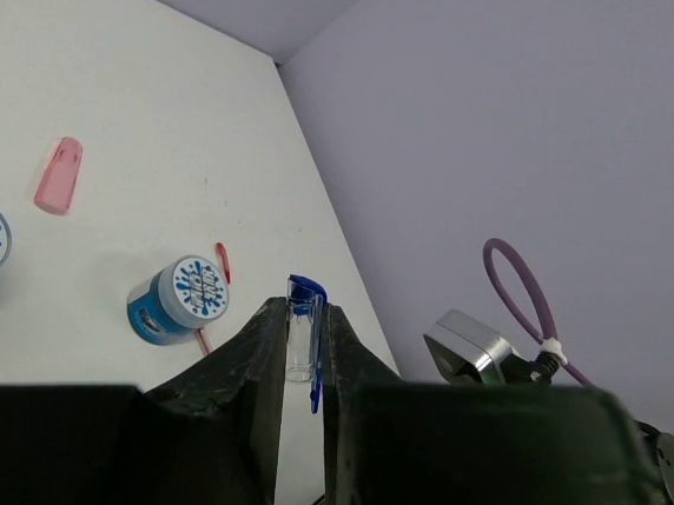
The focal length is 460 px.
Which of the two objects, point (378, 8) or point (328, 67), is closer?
point (378, 8)

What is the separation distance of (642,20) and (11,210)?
30.00 inches

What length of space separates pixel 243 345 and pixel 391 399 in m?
0.074

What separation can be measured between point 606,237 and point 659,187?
8.7 cm

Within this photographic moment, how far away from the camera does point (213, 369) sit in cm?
8.9

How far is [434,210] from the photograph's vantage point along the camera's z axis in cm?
77.4

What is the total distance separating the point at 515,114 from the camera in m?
0.704

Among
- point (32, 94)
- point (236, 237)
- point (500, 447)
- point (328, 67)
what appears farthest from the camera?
point (328, 67)

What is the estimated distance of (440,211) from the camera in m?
0.768

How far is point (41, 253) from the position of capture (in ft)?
1.225

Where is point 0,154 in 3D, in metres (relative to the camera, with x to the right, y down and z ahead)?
(-0.285, -0.083, 0.380)

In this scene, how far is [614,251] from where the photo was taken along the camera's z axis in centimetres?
64.5

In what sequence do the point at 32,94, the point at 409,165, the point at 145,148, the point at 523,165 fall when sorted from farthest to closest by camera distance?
1. the point at 409,165
2. the point at 523,165
3. the point at 145,148
4. the point at 32,94

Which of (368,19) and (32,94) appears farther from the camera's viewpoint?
(368,19)

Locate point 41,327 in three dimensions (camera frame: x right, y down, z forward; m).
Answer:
(-0.230, 0.059, 0.349)

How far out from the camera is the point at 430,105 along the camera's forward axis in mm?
770

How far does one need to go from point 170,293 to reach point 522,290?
52.8 cm

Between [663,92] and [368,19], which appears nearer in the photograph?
[663,92]

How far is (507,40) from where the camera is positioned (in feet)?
2.315

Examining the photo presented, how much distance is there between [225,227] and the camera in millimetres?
572

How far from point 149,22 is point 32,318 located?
1.503 ft

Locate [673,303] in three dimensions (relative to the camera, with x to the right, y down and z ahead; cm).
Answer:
(44.0, 6.6, 61.2)

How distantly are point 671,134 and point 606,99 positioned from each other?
0.302 feet
